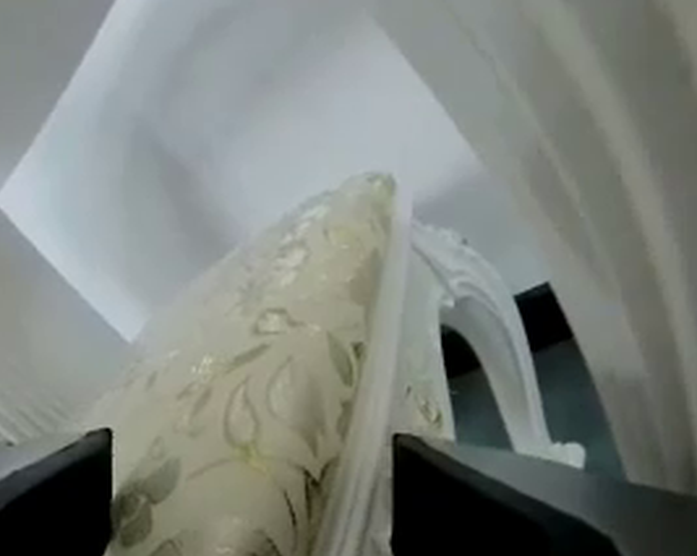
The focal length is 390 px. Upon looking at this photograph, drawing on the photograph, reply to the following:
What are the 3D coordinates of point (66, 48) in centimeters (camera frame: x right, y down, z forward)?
(-32.5, -27.8, 34.4)

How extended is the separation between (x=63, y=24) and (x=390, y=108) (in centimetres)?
39.2

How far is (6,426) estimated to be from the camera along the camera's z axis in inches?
9.99

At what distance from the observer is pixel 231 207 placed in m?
0.584

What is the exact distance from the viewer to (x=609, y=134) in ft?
0.699

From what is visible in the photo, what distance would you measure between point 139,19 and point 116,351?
1.447 ft

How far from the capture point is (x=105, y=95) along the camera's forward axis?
48.3 cm

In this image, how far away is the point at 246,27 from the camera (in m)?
0.411

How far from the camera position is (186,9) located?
15.72 inches

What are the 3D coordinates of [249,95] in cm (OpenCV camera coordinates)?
(-12.1, -23.8, 46.6)

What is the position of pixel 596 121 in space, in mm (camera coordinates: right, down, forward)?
(148, -87, 212)

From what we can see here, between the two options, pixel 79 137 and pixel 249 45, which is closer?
pixel 249 45

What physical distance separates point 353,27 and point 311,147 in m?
0.162

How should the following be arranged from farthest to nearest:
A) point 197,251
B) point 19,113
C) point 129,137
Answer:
point 197,251
point 129,137
point 19,113

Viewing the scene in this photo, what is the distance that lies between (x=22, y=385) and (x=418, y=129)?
514 mm

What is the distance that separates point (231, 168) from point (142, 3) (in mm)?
262

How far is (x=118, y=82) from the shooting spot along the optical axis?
1.539 feet

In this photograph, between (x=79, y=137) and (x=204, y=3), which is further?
(x=79, y=137)

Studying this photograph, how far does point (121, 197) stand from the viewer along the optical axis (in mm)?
599

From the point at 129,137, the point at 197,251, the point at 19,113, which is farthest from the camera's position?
the point at 197,251

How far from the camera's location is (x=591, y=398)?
1.869 feet

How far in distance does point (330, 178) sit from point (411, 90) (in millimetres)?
159
